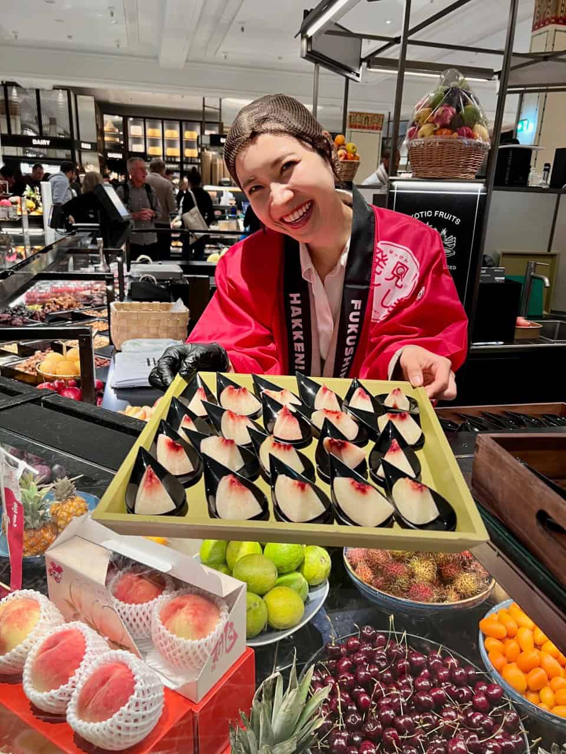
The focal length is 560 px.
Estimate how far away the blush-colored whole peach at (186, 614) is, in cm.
72.4
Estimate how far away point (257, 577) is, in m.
0.984
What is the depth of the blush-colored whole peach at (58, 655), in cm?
71.0
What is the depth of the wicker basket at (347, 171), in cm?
431.2
